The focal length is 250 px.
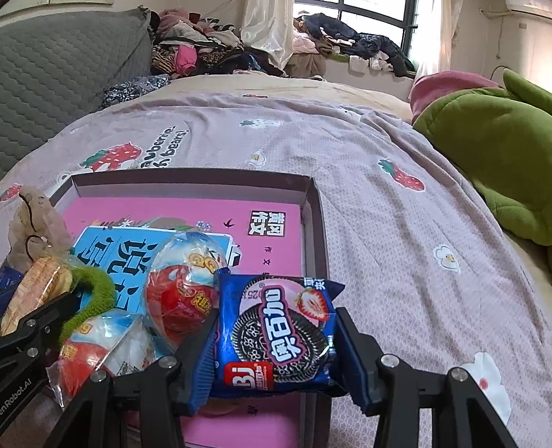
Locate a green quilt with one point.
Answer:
(523,163)

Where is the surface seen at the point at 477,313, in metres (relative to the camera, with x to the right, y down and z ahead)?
(0.181, 0.074, 0.154)

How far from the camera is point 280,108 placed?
0.52 m

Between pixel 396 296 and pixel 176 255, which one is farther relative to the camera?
pixel 396 296

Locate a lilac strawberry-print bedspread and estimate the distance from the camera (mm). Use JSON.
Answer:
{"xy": [402, 219], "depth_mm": 239}

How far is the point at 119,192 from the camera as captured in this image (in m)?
0.24

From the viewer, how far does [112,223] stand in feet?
0.69

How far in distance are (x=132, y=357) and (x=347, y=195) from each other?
0.25 meters

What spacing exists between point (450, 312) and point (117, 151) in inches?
19.47

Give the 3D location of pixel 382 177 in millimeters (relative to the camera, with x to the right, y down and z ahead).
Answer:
(137, -62, 294)

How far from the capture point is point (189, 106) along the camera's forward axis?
0.54 meters

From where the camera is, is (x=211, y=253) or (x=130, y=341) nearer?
(x=130, y=341)

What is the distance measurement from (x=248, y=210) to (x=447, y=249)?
8.20 inches

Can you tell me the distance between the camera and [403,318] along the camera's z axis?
15.7cm

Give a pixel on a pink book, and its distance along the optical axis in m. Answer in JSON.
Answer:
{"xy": [274, 259], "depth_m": 0.188}

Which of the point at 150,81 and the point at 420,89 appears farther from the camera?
the point at 150,81

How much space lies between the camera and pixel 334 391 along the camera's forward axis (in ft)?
0.27

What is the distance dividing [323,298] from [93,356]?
11.1 cm

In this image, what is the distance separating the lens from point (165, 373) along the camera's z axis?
63 millimetres

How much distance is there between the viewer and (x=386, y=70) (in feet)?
6.51

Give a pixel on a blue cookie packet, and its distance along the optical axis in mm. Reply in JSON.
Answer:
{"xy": [278, 335], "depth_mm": 92}
